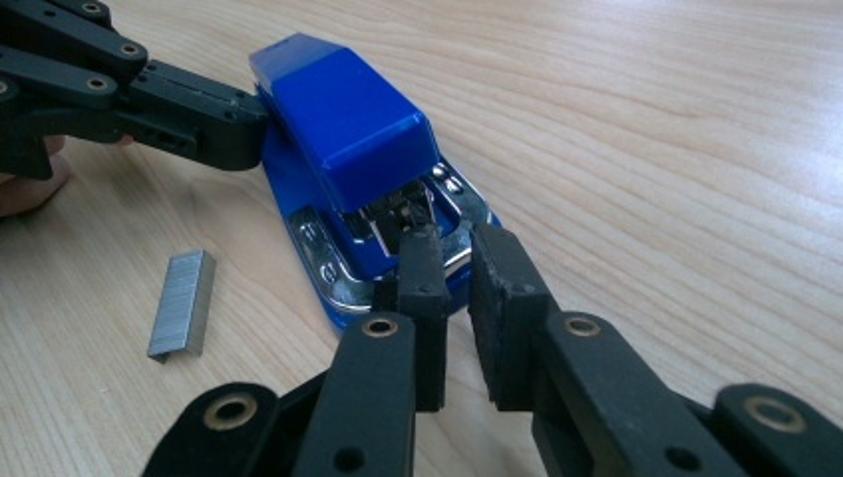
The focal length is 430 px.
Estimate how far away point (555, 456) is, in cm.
6.4
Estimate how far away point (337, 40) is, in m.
0.227
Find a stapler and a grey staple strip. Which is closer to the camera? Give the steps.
Stapler: at (348, 128), depth ≈ 8.6 cm
Grey staple strip: at (183, 305), depth ≈ 13.4 cm
Comparison: 8.6 < 13.4
Closer: stapler
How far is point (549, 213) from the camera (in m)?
0.138
